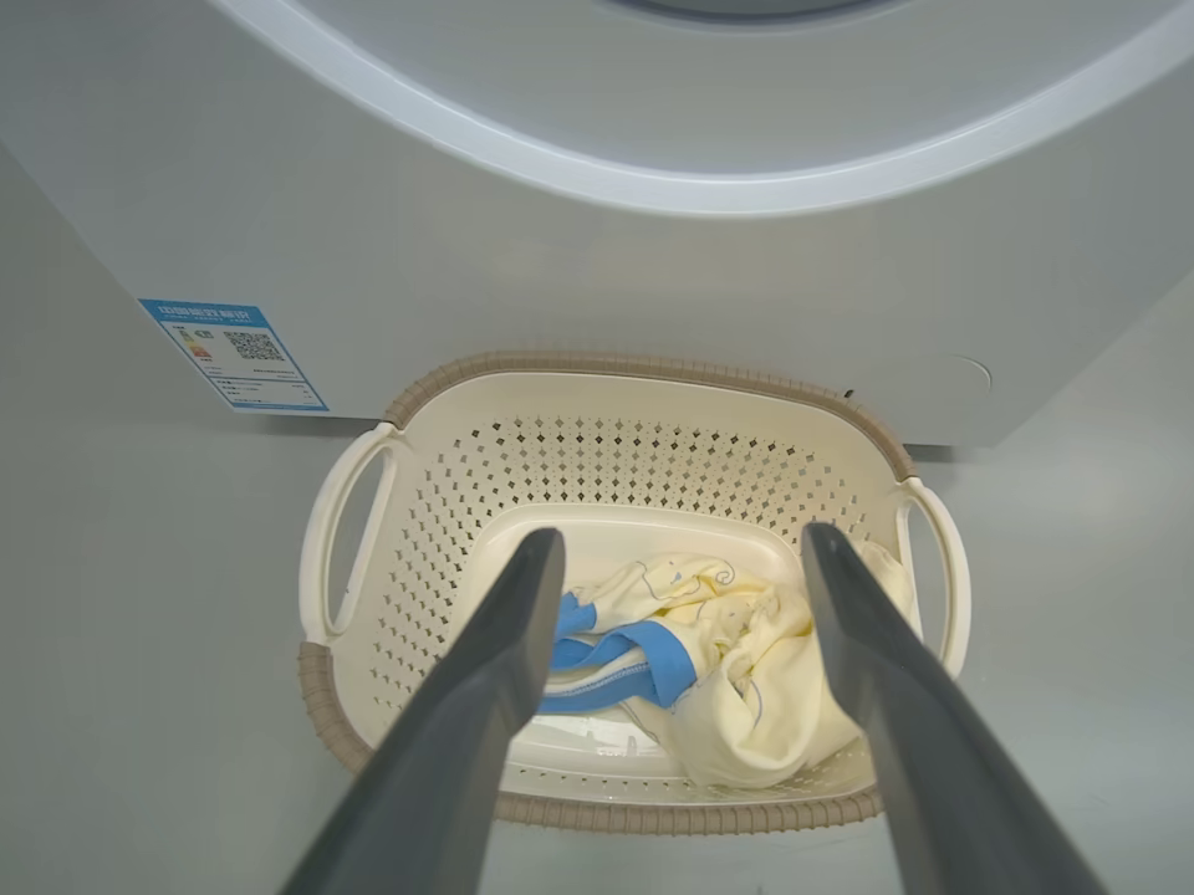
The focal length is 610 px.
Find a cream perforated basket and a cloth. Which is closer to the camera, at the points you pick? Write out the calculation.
Cream perforated basket: at (657, 455), depth: about 34.0 cm
Cloth: at (685, 638), depth: about 30.4 cm
Depths: 30.4 < 34.0
Answer: cloth
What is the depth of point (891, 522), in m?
0.294
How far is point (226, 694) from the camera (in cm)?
31.9
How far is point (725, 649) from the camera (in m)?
0.298
